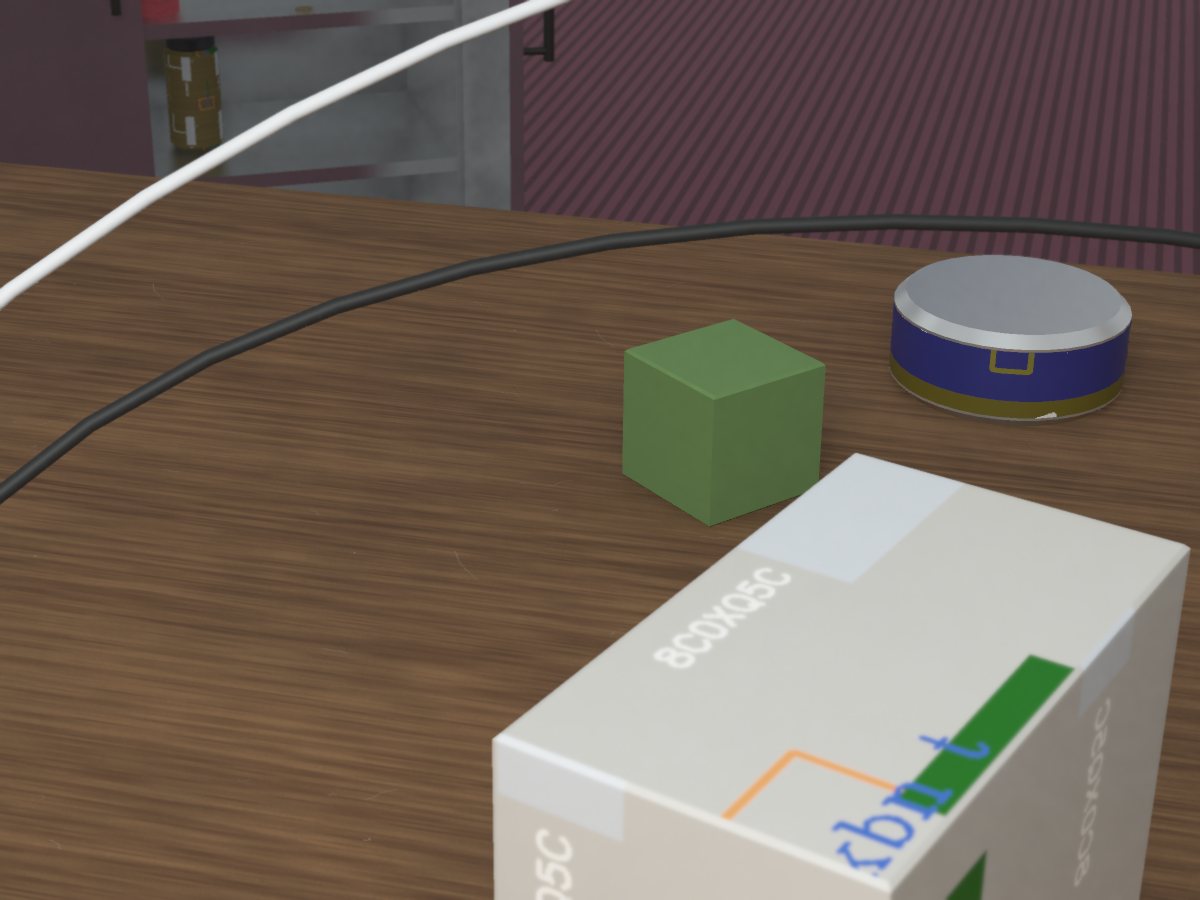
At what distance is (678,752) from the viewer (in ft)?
0.931

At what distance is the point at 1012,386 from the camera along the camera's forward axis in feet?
2.498

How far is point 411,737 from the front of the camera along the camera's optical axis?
59.2 cm

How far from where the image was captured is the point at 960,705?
0.966 ft

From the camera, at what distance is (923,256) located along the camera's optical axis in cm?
92.2

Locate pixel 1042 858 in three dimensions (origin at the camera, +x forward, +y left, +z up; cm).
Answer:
(31.0, -6.3, -5.8)

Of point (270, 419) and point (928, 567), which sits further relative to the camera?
point (270, 419)

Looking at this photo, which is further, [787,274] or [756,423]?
[787,274]

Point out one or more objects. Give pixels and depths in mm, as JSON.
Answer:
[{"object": "can", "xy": [1009, 340], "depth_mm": 757}]

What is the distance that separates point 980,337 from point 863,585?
17.70 inches

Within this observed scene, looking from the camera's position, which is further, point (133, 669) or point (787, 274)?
point (787, 274)

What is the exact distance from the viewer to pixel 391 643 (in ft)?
2.085

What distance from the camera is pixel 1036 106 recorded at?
11.105 ft

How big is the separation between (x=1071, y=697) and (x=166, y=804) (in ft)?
1.049

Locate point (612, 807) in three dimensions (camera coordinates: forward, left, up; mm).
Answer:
(280, -2, -46)

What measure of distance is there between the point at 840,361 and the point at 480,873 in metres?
0.337

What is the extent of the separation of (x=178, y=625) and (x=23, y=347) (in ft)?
0.735

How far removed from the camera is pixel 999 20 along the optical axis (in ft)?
12.599
